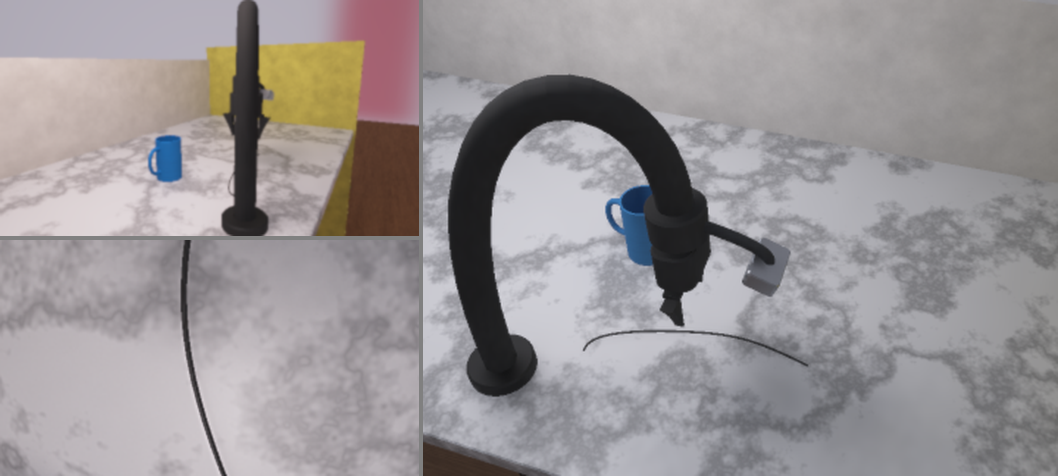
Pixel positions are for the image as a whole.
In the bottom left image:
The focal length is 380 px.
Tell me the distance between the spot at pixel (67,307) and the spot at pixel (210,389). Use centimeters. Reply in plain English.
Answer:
As the crow flies, the spot at pixel (67,307) to the spot at pixel (210,389) is 9.7 centimetres.
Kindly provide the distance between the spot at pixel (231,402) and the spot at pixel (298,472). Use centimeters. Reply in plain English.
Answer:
From the spot at pixel (231,402) to the spot at pixel (298,472) it is 6.3 centimetres.
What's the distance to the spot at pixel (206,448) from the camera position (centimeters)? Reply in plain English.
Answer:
Seen from the camera, the spot at pixel (206,448) lies at a depth of 23.0 centimetres.
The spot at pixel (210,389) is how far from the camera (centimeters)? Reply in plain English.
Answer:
The distance between the lens and the spot at pixel (210,389) is 21.6 centimetres.
